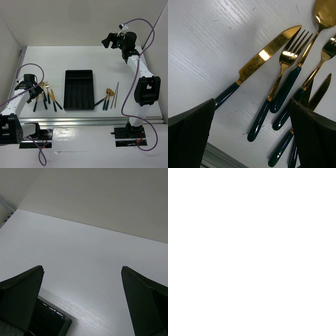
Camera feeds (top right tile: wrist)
**Question:** How far does the camera sit from the spoon near (327,12)? No need to be exact.
**Answer:** approx. 7 inches

**Question:** Determine the distance from the surface at (205,80) to the spoon near (327,12). No need to be exact.
**Answer:** approx. 7 inches

**Question:** The surface at (229,95) — depth? No need to be exact.
**Answer:** approx. 8 inches

**Question:** how far between the knife near (264,57) and the surface at (237,87)
No need to be exact.
**Answer:** approx. 2 inches

**Question:** Work out whether the surface at (214,111) or the knife near (264,57) is the more distant one.
**Answer:** the knife near (264,57)

**Question:** distance from the surface at (185,6) to the surface at (288,81)? No need to be exact.
**Answer:** approx. 6 inches

